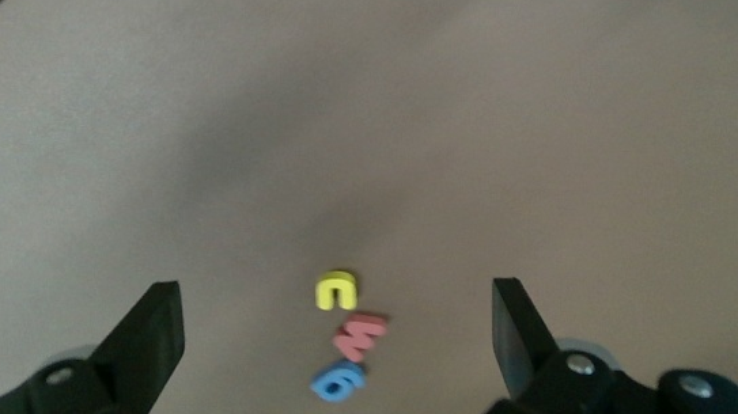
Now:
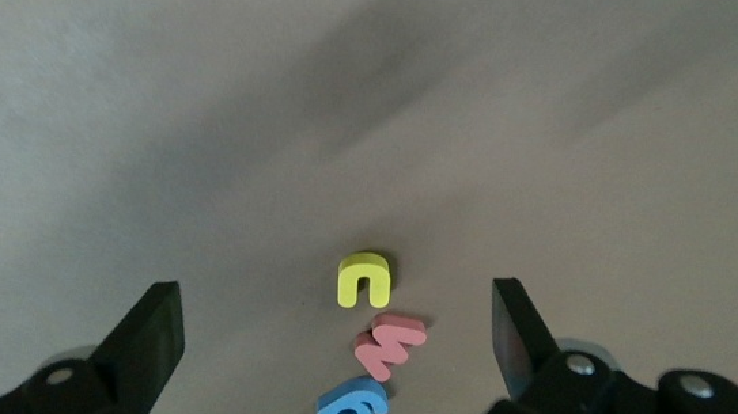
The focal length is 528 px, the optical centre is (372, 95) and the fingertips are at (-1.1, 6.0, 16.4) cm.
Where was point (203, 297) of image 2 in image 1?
[204, 294]
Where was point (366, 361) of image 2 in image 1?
[342, 347]
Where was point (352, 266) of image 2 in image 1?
[326, 280]
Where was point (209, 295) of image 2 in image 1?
[210, 291]
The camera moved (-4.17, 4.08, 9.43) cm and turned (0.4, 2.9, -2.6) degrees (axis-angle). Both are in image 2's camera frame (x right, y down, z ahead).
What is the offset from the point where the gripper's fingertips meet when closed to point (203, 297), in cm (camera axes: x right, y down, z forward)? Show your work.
Same point in image 1: (204, 294)
Lens distortion: too large to triangulate
Depth ≈ 24.0 cm
Right of the camera ≈ -7.8 cm
Down from the camera ≈ 9.3 cm
Offset = (right, down, depth) − fingertips = (-7.8, 9.3, 24.0) − (-1.1, 6.0, 16.4) = (-6.7, 3.3, 7.6) cm
Between the fingers? no
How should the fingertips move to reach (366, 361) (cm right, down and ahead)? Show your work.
Same point in image 1: (342, 347)
Lens distortion: small
With the camera's turn undone = (342, 347) rotated by (-0.4, -2.9, 2.6) degrees = (303, 351)
Disparity in x = 303 − 366 = -63 px
Pixels from centre = 303 − 372 = -69 px
Depth = (focal length × move right − pixels from centre × move ahead) ÷ disparity = (528 × (-4.17) − (-69) × 9.43) ÷ (-63) = (-2201.76 − (-650.67)) ÷ (-63) = -1551.09 ÷ (-63) = 24.6 cm
Right of the camera = (x − centre x) × depth ÷ focal length = (366 − 372) × 24.6 ÷ 528 = -0.3 cm
Down from the camera = (y − centre y) × depth ÷ focal length = (361 − 95) × 24.6 ÷ 528 = 12.4 cm
Offset = (right, down, depth) − fingertips = (-0.3, 12.4, 24.6) − (-1.1, 6.0, 16.4) = (0.8, 6.4, 8.2) cm
Between the fingers? no
